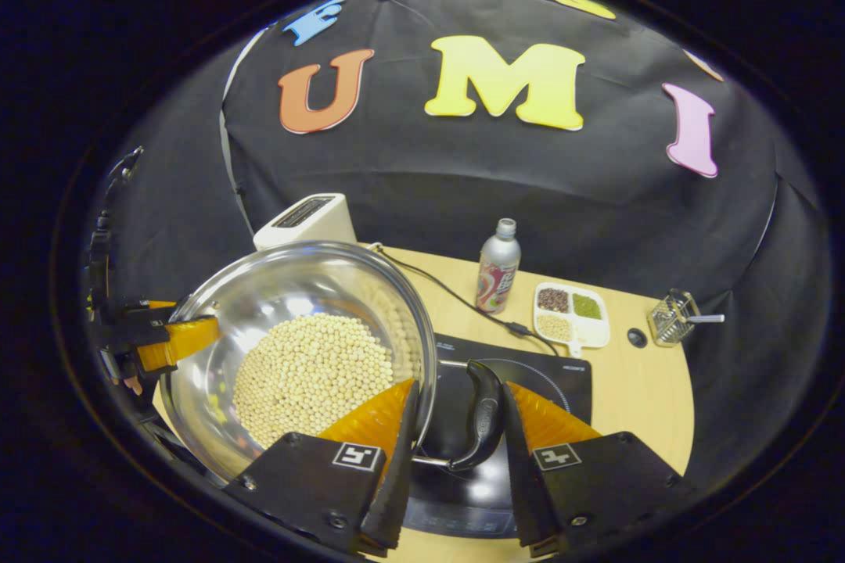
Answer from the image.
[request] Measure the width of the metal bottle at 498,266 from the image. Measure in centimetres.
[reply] about 6.1 cm
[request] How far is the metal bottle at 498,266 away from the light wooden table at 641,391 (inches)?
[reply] about 14.3 in
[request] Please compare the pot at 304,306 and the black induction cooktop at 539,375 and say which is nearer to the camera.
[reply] the pot
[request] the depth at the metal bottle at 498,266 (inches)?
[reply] about 15.1 in
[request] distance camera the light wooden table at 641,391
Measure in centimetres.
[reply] about 31.2 cm
